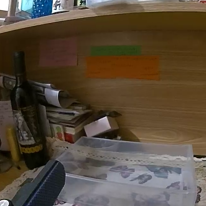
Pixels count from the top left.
### Which is closer: pixel (59, 2), pixel (178, 52)?
Looks like pixel (59, 2).

### Is distance camera to pixel (175, 87) smaller than 0.4 m?
no

### what is distance of pixel (32, 57) to the camera
(in m)
The depth is 0.628 m.

### How far away from the viewer does the dark wine bottle located at (26, 114) sit, in m?
Depth: 0.441 m.

### What's the z-distance of pixel (172, 172) from the camera, in m?
Estimated at 0.410 m.

### Is it pixel (139, 58) or pixel (44, 79) that's farther from the camera?
Pixel (44, 79), by depth.

### In the actual world, the dark wine bottle located at (26, 114) is how far from pixel (175, 87), in m?
0.377 m

